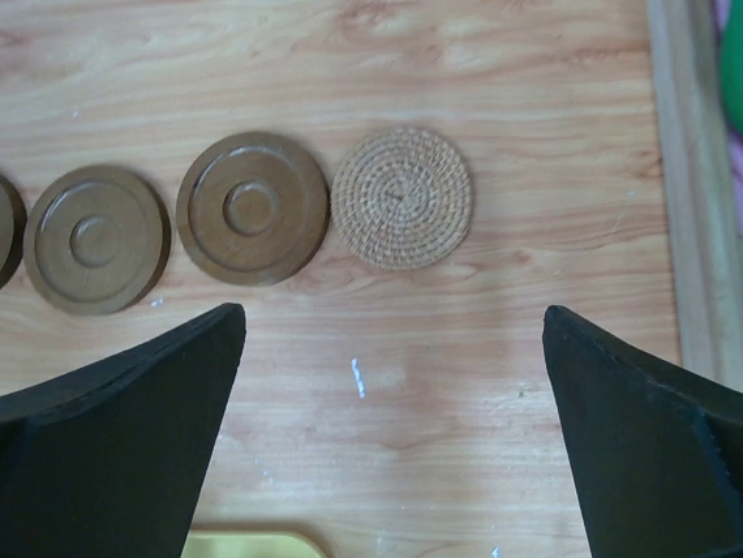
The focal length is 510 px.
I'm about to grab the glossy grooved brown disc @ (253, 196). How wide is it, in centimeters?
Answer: ~10.8 centimeters.
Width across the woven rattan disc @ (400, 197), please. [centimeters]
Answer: ~9.7 centimeters.
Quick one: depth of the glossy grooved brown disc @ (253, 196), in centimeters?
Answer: ~35.7 centimeters.
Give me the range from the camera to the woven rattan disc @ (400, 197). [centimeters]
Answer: ~34.9 centimeters.
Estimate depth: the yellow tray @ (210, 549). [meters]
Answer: ~0.335 meters.
